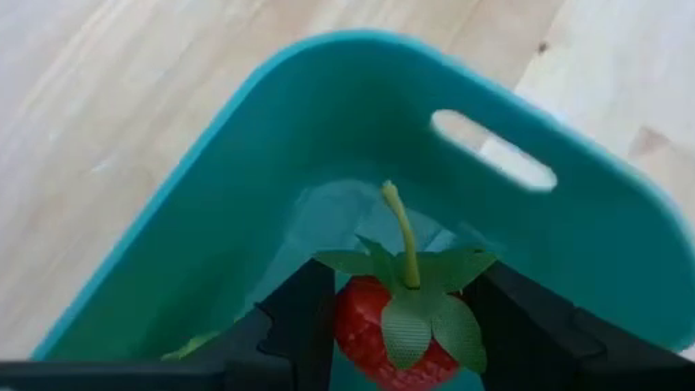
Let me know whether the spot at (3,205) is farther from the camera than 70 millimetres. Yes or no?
yes
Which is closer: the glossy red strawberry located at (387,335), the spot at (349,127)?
Of the glossy red strawberry located at (387,335) and the spot at (349,127), the shallower in depth is the glossy red strawberry located at (387,335).
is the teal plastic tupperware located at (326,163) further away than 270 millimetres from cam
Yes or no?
no
